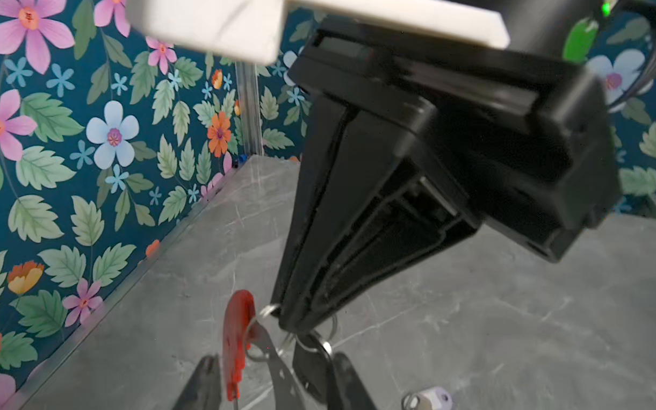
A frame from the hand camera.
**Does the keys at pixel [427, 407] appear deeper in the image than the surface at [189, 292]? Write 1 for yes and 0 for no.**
0

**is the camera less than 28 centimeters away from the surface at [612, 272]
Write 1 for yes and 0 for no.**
0

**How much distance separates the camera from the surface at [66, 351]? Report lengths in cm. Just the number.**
41.8

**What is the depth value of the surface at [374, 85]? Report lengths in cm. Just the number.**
11.2

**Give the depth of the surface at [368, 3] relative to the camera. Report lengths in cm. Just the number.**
7.4

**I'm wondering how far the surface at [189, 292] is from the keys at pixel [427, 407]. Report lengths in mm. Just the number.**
308

